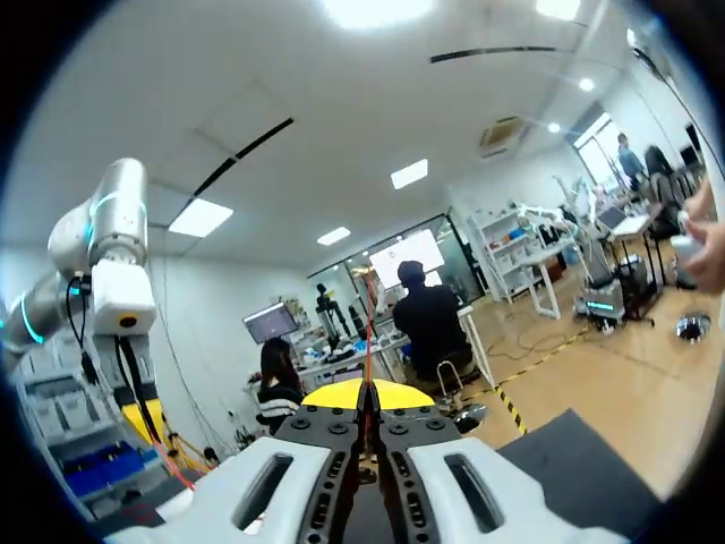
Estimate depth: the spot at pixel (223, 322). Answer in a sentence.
By my estimate, the spot at pixel (223, 322) is 295 cm from the camera.
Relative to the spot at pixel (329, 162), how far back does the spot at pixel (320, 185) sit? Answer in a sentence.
Measured from the camera, the spot at pixel (320, 185) sits behind the spot at pixel (329, 162) by 38 cm.
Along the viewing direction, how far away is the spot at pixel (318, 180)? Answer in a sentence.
The depth of the spot at pixel (318, 180) is 268 cm.
